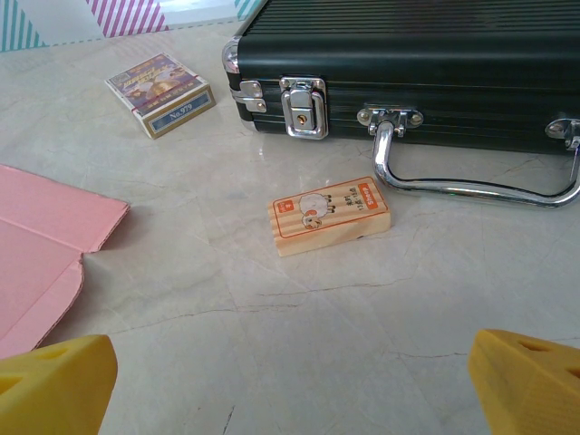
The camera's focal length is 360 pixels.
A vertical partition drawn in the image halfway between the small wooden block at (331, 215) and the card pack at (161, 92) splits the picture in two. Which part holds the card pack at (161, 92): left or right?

left

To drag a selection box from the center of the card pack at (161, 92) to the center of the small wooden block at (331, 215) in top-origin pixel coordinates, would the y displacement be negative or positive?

positive

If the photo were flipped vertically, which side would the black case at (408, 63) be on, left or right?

right

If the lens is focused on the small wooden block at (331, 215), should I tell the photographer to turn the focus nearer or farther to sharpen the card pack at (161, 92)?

farther

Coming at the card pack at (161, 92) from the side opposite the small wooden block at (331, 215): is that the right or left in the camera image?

left

